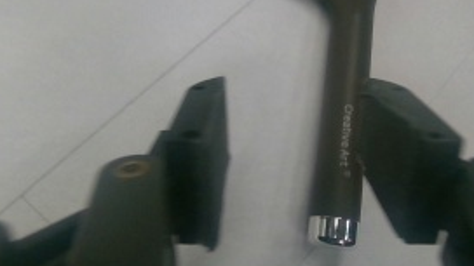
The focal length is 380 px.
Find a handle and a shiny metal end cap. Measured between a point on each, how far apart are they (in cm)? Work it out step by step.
Handle: pixel (345, 136), depth: about 14.6 cm
Shiny metal end cap: pixel (333, 230), depth: about 13.6 cm
Gap in the image plane: about 3.5 cm
Depth gap = 14.6 - 13.6 = 1.0 cm
Total distance = sqrt(gap in the image plane^2 + depth gap^2) = sqrt(3.5^2 + 1.0^2) = 3.6 cm
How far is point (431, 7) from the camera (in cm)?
19.0
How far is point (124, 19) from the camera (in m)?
0.157
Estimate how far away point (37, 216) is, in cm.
13.5
